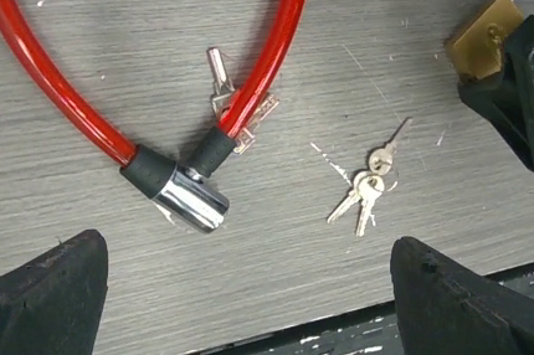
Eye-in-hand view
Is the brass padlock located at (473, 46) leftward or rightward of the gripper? Right.
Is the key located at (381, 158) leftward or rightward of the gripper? Right.
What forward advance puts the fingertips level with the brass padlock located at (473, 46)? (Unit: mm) 197 millimeters.
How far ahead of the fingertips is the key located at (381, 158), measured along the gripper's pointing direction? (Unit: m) 0.151 meters.
